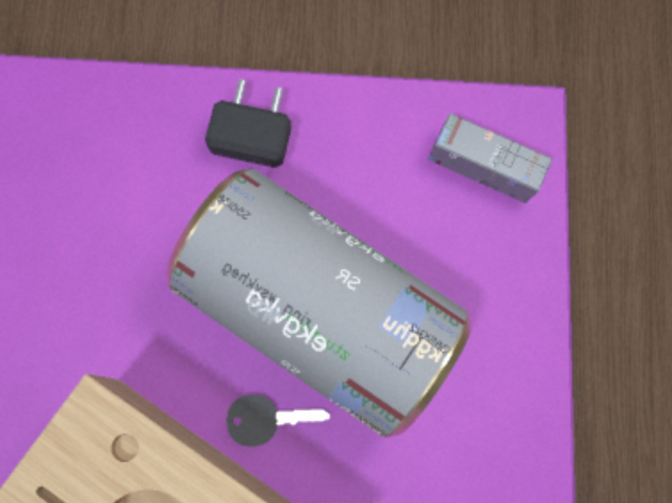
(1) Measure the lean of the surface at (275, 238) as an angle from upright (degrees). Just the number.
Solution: 78
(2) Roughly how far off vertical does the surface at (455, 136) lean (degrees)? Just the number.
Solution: 90
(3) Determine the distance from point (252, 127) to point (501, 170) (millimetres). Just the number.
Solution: 122
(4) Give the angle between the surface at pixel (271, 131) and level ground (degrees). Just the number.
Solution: 1
